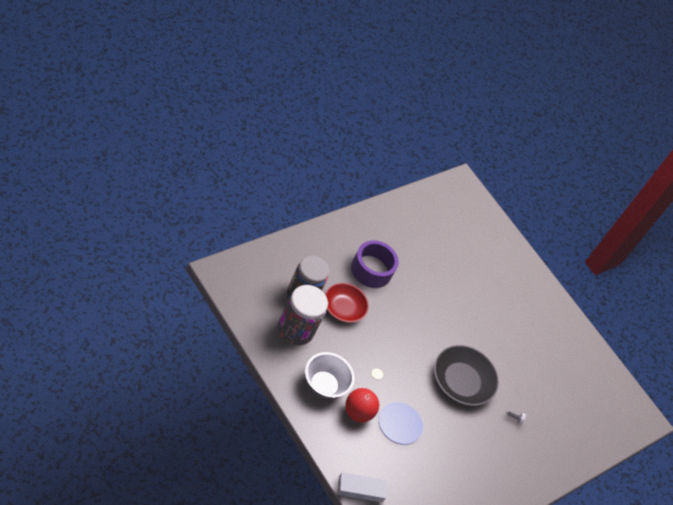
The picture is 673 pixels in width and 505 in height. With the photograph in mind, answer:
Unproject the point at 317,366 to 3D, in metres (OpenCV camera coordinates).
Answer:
(-0.038, 0.231, 2.363)

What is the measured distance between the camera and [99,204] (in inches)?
137.01

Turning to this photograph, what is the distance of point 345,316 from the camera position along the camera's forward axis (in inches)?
97.16

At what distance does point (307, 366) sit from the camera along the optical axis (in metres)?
2.322

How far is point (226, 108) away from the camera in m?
3.854

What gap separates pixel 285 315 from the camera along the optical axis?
7.706ft

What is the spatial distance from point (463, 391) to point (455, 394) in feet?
0.078

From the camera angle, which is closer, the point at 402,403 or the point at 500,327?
the point at 402,403

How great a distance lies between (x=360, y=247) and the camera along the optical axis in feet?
8.305

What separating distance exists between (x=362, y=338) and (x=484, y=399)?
0.928 ft

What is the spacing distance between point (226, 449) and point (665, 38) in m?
2.708

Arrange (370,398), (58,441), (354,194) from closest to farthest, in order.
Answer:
(370,398)
(58,441)
(354,194)

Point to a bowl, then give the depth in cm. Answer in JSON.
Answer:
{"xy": [329, 375], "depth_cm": 237.1}

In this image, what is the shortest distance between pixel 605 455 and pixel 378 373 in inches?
20.21

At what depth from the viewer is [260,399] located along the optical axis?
3251mm

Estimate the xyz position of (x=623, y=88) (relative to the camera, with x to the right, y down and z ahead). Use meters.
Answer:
(1.108, -0.631, 4.504)

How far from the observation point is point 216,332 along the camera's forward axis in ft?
10.948

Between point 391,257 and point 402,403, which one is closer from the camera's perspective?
point 402,403
